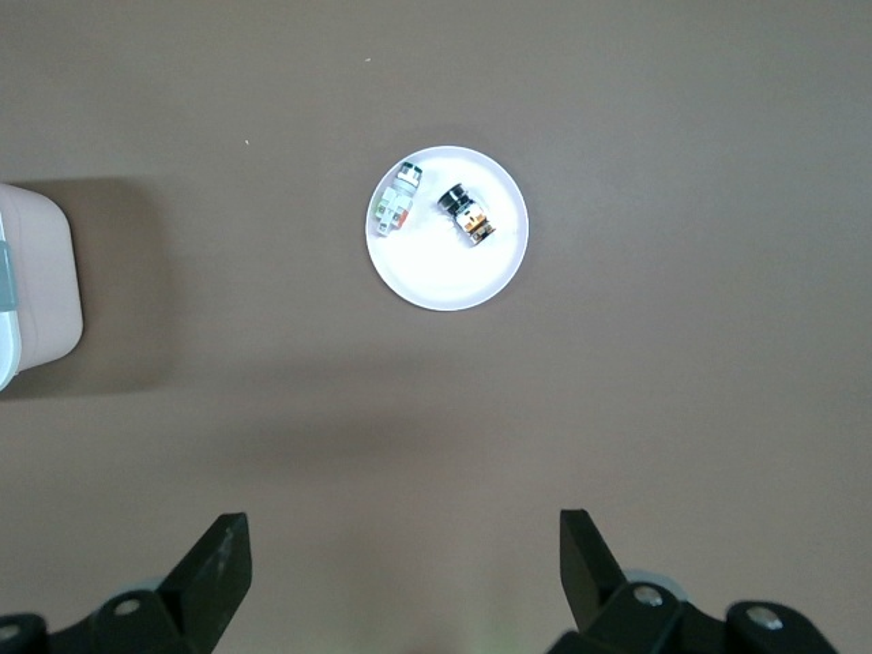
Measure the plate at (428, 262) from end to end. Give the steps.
Actual size: about 18.5 cm
Edges: (446, 146), (446, 309)
Apparent size = 309 - 146 = 163 px
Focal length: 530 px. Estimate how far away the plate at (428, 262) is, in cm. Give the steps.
Depth = focal length * actual size / apparent size = 530 * 18.5 / 163 = 60.2 cm
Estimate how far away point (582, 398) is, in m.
0.634
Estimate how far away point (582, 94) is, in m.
0.595
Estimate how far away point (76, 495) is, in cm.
65.9
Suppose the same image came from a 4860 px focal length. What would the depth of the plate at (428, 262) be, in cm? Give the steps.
Depth = focal length * actual size / apparent size = 4860 * 18.5 / 163 = 551.6 cm
